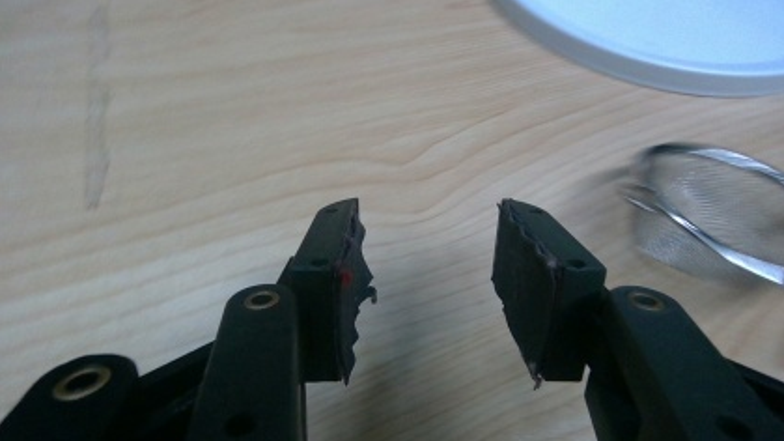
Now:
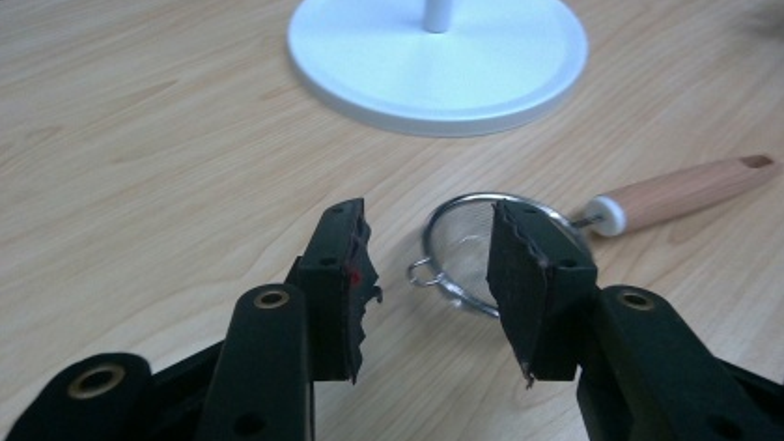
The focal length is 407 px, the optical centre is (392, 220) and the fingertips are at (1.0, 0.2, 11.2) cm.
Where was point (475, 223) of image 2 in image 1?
[690, 178]
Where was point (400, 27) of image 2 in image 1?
out of view
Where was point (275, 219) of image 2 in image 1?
[447, 121]
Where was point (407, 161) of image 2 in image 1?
[602, 101]
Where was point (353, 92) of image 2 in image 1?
[554, 15]
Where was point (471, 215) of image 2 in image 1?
[684, 169]
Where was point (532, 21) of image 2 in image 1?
out of view
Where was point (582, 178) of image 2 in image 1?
out of view
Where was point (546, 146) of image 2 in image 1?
[778, 124]
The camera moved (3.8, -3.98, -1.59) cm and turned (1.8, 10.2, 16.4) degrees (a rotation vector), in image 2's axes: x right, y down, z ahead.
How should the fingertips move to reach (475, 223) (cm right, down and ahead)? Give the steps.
Match in image 1: (690, 178)
Lens distortion: small
With the camera's turn undone = (690, 178) rotated by (-1.8, -10.2, -16.4) degrees = (571, 130)
Disparity in x = 571 - 475 = 96 px
Pixels from centre = 571 - 392 = 179 px
Depth = (focal length * move right - pixels from centre * move ahead) / disparity = (407 * 3.8 - 179 * (-1.59)) / 96 = (1546.6 - (-284.61)) / 96 = 1831.21 / 96 = 19.1 cm
Right of the camera = (x - centre x) * depth / focal length = (475 - 392) * 19.1 / 407 = 3.9 cm
Down from the camera = (y - centre y) * depth / focal length = (223 - 220) * 19.1 / 407 = 0.1 cm
From the fingertips = (right, down, depth) - fingertips = (3.9, 0.1, 19.1) - (1.0, 0.2, 11.2) = (2.9, -0.1, 7.9) cm
Between the fingers? no
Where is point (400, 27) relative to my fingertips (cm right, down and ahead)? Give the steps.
Match in image 1: out of view, so can't triangulate
Estimated depth ≈ 29.3 cm
Right of the camera = (x - centre x) * depth / focal length = (400 - 392) * 29.3 / 407 = 0.6 cm
Down from the camera = (y - centre y) * depth / focal length = (27 - 220) * 29.3 / 407 = -13.9 cm
From the fingertips = (right, down, depth) - fingertips = (0.6, -13.9, 29.3) - (1.0, 0.2, 11.2) = (-0.4, -14.1, 18.1) cm
Between the fingers? no
